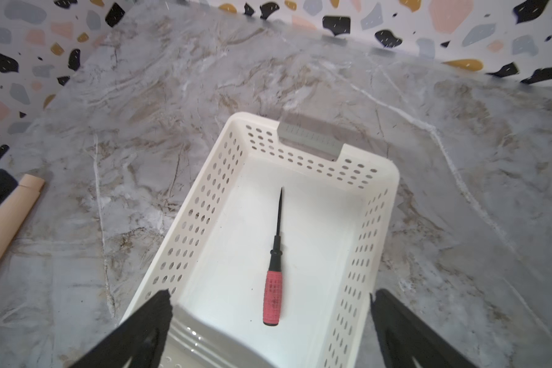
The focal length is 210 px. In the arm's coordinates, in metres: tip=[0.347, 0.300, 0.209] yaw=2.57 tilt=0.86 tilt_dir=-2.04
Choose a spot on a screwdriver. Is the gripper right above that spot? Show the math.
Screwdriver: pixel (272, 300)
Where the gripper would land: (289, 282)
Offset right in the picture ~ -0.020 m
Offset up in the picture ~ -0.017 m
Picture right, in the arm's axes = (cos(yaw), sin(yaw)) = (cos(2.57), sin(2.57)) = (-0.841, 0.541)
Picture up, in the arm's axes = (-sin(yaw), cos(yaw)) = (-0.541, -0.841)
Move = offset right * picture right + offset up * picture up = -0.020 * (-0.841, 0.541) + (-0.017) * (-0.541, -0.841) = (0.026, 0.003) m
Goal = tip + move = (0.347, 0.300) + (0.026, 0.003) = (0.373, 0.303) m
Distance to move = sqrt(0.026**2 + 0.003**2) = 0.026 m
Lined up (within 0.02 m)? 0.026 >= 0.02, so no
